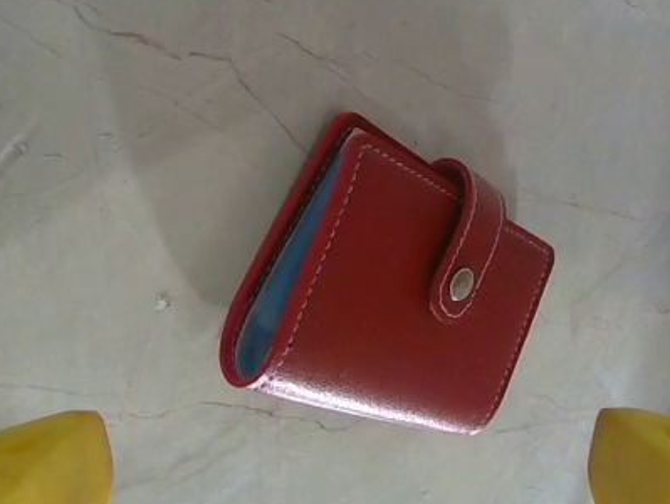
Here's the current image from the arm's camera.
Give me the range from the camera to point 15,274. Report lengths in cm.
Estimated at 14.1 cm.
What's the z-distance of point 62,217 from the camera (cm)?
Somewhere near 14.2 cm.
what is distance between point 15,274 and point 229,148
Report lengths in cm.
Best guess: 5.5 cm.
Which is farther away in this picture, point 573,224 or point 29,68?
That would be point 573,224.
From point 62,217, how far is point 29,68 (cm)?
3.2 cm
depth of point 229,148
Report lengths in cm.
Its depth is about 16.1 cm.
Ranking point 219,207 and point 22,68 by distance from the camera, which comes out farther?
Point 219,207 is the farther one.
